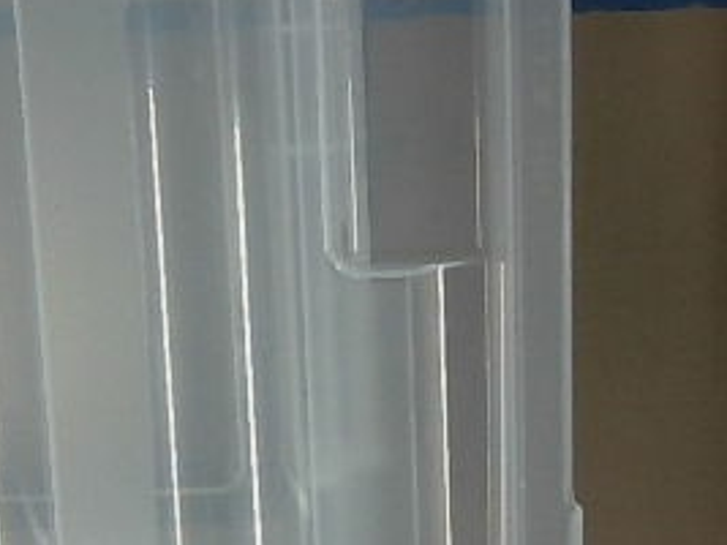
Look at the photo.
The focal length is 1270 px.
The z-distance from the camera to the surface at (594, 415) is 48.6 cm.
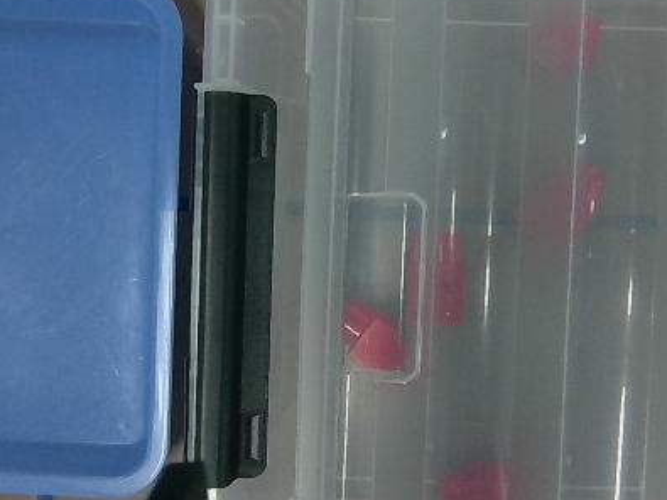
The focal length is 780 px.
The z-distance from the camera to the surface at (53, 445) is 55.1 cm.
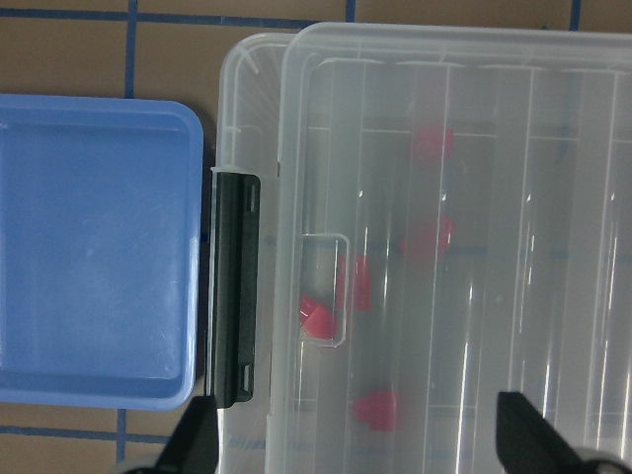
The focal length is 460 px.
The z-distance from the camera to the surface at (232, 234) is 33.6 cm.
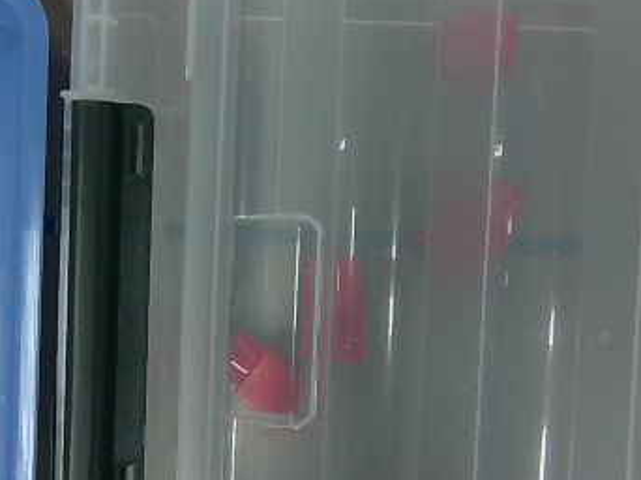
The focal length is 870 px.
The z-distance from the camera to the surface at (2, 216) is 50.4 cm.
